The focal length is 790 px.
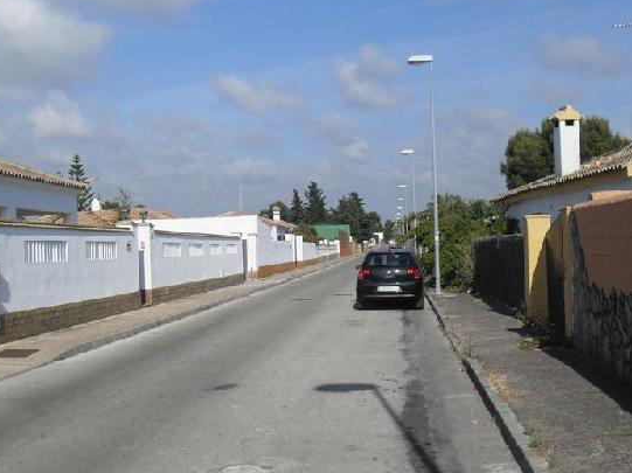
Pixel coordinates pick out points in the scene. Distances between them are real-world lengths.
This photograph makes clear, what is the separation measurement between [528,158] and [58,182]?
3620 centimetres

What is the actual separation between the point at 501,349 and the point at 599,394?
12.4 feet

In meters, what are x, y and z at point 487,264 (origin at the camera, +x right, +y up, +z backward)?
(4.93, -0.81, -22.47)

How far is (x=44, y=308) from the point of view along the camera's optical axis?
15.5m

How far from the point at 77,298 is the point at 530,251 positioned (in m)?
9.58

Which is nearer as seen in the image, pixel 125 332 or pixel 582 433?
pixel 582 433

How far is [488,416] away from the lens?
7893 millimetres

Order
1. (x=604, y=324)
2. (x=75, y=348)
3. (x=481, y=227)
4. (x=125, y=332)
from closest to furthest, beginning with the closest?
(x=604, y=324)
(x=75, y=348)
(x=125, y=332)
(x=481, y=227)

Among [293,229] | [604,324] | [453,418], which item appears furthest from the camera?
[293,229]

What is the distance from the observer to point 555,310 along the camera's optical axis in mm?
12763

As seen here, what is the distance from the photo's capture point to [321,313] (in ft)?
66.9

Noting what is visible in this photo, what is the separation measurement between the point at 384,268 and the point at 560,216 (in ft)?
29.2

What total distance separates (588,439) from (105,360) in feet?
27.9

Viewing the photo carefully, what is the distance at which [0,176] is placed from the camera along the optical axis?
25386 mm

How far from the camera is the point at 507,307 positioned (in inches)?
726

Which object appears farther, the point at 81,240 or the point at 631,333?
the point at 81,240

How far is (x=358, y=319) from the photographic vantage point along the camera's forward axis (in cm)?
1866

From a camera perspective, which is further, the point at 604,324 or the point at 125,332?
the point at 125,332

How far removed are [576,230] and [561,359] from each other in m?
1.83

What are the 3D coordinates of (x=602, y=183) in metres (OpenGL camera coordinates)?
(8.53, 1.57, -23.27)

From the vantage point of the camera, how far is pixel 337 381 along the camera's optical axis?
33.4ft

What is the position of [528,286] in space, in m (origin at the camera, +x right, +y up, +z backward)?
(3.91, -0.92, -14.37)

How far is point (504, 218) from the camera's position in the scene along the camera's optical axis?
34819mm
